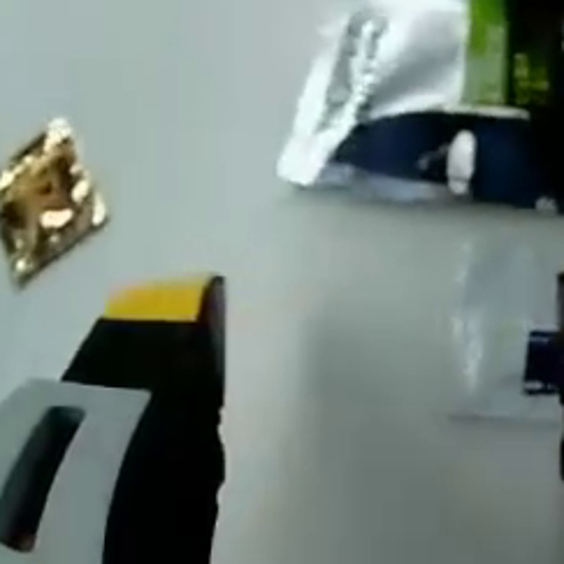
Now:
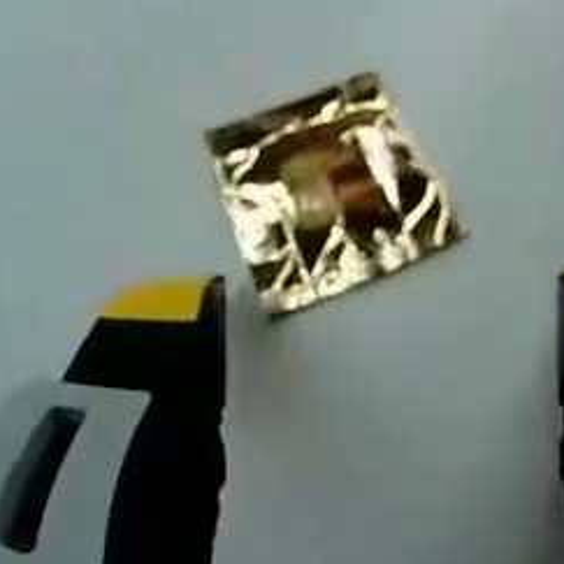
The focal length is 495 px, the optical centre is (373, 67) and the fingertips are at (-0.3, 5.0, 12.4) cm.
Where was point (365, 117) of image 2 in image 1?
[57, 152]
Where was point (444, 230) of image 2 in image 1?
[94, 228]
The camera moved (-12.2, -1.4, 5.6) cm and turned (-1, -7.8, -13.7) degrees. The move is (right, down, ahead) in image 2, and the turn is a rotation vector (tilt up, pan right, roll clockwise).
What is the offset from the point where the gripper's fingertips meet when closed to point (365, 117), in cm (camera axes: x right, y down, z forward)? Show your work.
Same point in image 1: (57, 152)
Lens distortion: too large to triangulate
Estimated depth ~ 15.8 cm
Right of the camera = (x - centre x) * depth / focal length = (365 - 373) * 15.8 / 495 = -0.3 cm
Down from the camera = (y - centre y) * depth / focal length = (117 - 67) * 15.8 / 495 = 1.6 cm
From the fingertips = (right, down, depth) - fingertips = (-0.3, 1.6, 15.8) - (-0.3, 5.0, 12.4) = (0.0, -3.4, 3.4) cm
Would closing now pinch that exact spot? no
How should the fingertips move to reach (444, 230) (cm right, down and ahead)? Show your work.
Same point in image 1: (94, 228)
Lens distortion: too large to triangulate
Estimated depth ~ 13.4 cm
Right of the camera ~ 2.0 cm
Down from the camera ~ 4.6 cm
From the fingertips = (right, down, depth) - fingertips = (2.0, 4.6, 13.4) - (-0.3, 5.0, 12.4) = (2.3, -0.4, 1.0) cm
Would closing now pinch that exact spot? maybe
